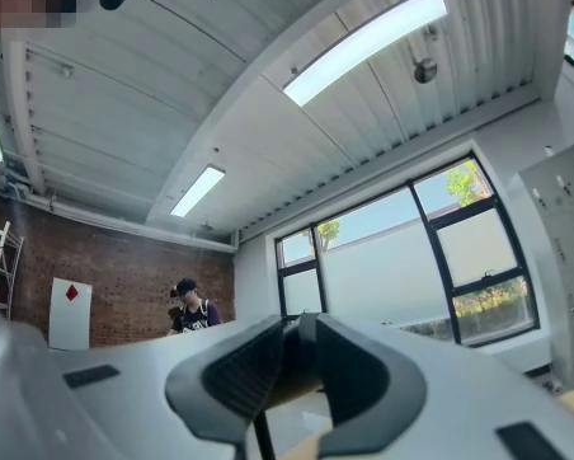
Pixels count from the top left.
Tell me the depth offset from point <390, 83> to point <175, 219>. Measure in feet.
Roughly 6.5 feet
Tell me the distance from the camera to point <304, 168>. Measure in feet.
Roughly 7.8 feet
How far does point <155, 271> lie from the point of view of this shot (feet)?
Roughly 9.7 feet
From where this photo was taken, how far away is point <310, 67> (feet)?
Roughly 3.1 feet
